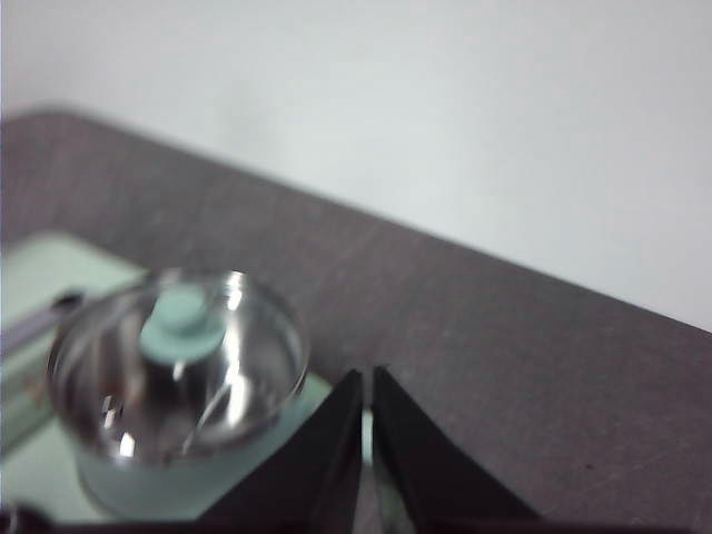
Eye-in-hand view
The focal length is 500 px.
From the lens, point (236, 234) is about 68.4 cm away.
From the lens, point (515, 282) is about 68.3 cm away.
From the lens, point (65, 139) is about 83.2 cm away.
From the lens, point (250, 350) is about 37.5 cm away.
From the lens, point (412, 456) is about 8.1 cm away.
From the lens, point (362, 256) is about 68.1 cm away.
